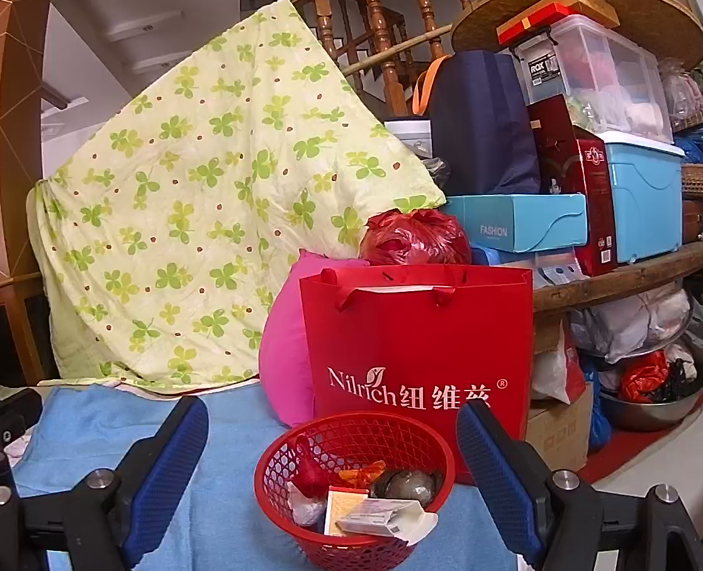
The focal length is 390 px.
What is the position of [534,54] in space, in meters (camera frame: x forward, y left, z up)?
(0.872, -0.541, 0.667)

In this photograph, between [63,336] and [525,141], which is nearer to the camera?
[525,141]

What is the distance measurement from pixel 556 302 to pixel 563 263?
0.358 ft

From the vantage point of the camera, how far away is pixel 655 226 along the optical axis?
827 mm

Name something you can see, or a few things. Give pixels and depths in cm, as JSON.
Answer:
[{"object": "red bag", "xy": [417, 348], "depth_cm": 48.7}, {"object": "blue towel", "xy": [222, 561], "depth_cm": 40.7}]

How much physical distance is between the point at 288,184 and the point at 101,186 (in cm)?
77.2

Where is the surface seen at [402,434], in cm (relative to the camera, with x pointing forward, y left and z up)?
(51.6, -7.5, -21.1)

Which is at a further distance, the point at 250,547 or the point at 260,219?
the point at 260,219

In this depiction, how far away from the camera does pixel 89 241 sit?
1.159 m

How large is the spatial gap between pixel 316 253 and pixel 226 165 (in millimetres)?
549

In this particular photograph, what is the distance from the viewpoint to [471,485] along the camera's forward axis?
1.745ft

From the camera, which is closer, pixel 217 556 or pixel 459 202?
pixel 217 556

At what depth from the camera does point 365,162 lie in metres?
0.930

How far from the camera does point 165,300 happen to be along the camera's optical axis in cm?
123.8

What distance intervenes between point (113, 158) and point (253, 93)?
588mm

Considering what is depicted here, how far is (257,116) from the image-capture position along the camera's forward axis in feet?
3.774

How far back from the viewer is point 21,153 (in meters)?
1.020

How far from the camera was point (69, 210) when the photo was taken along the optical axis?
3.746 ft
